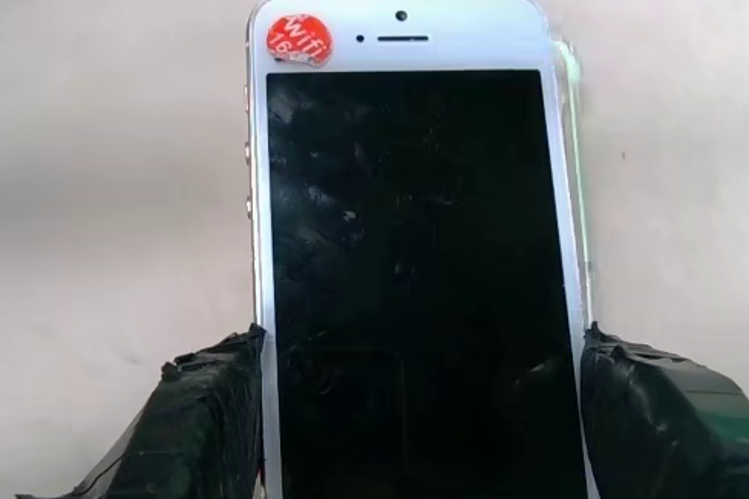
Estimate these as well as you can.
For the red round sticker, the width is 12 millimetres.
